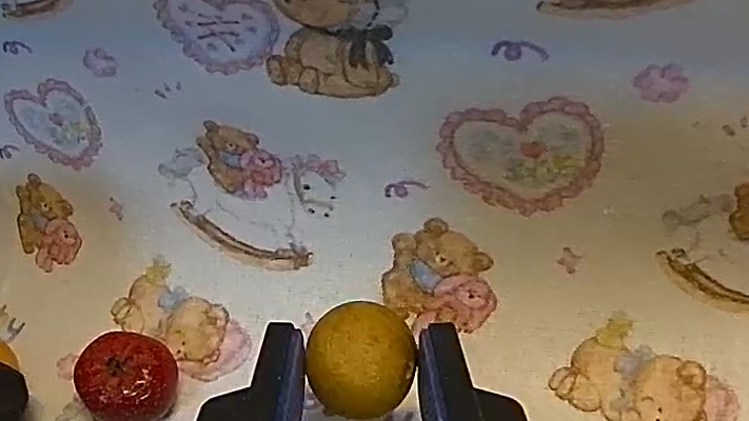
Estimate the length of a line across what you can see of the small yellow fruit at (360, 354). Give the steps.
Physical size ≈ 2.3 cm
Edge pixels: (357, 420), (363, 301)
Size in the image = √((363 - 357)² + (420 - 301)²) = 119 px
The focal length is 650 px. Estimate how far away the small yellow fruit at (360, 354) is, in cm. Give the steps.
Distance from the camera = focal length · physical size / size in the image = 650 · 2.3 / 119 = 12.6 cm
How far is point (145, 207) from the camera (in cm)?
18.5
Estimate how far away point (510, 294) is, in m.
0.160
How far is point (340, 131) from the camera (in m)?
0.147
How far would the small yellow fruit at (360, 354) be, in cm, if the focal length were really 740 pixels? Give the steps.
Distance from the camera = focal length · physical size / size in the image = 740 · 2.3 / 119 = 14.3 cm
